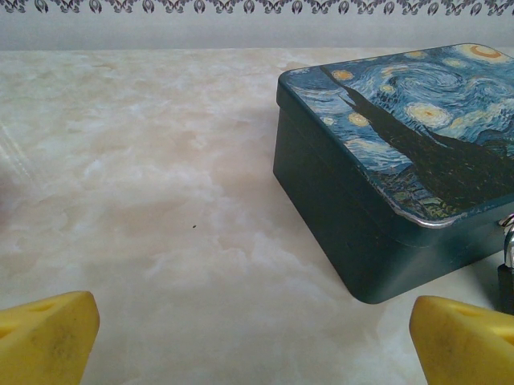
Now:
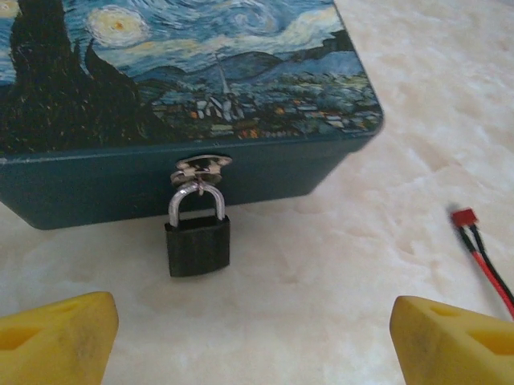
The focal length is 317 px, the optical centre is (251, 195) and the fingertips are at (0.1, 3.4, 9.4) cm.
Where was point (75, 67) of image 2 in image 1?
[435, 144]
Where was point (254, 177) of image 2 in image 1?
out of view
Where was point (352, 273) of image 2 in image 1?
out of view
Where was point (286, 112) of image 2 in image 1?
out of view
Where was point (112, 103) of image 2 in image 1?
[483, 161]
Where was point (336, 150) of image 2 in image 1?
out of view
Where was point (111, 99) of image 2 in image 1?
[479, 158]
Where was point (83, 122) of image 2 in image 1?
[481, 177]
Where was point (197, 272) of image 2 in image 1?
out of view
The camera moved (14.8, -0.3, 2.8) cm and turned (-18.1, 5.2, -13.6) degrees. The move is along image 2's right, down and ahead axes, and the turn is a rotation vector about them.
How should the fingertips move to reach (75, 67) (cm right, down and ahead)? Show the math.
In image 1: (435, 144)
Lens distortion: small
Without the rotation = (435, 144) rotated by (18.1, -5.2, 13.6) degrees = (430, 84)
Shift in x = 430 − 75 = 355 px
Pixels from centre = 430 − 251 = 179 px
Depth = (focal length × move right − pixels from centre × move ahead) ÷ shift = (317 × 14.8 − 179 × 2.8) ÷ 355 = (4691.6 − 501.2) ÷ 355 = 4190.4 ÷ 355 = 11.8 cm
Right of the camera = (x − centre x) × depth ÷ focal length = (75 − 251) × 11.8 ÷ 317 = -6.6 cm
Down from the camera = (y − centre y) × depth ÷ focal length = (67 − 195) × 11.8 ÷ 317 = -4.8 cm
Offset = (right, down, depth) − fingertips = (-6.6, -4.8, 11.8) − (0.1, 3.4, 9.4) = (-6.7, -8.2, 2.4) cm
Between the fingers? no
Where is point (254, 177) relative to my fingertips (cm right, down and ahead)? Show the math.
In image 1: out of view, so can't triangulate
Depth ≈ 15.6 cm
Right of the camera = (x − centre x) × depth ÷ focal length = (254 − 251) × 15.6 ÷ 317 = 0.1 cm
Down from the camera = (y − centre y) × depth ÷ focal length = (177 − 195) × 15.6 ÷ 317 = -0.9 cm
Offset = (right, down, depth) − fingertips = (0.1, -0.9, 15.6) − (0.1, 3.4, 9.4) = (0.0, -4.3, 6.2) cm
Between the fingers? no
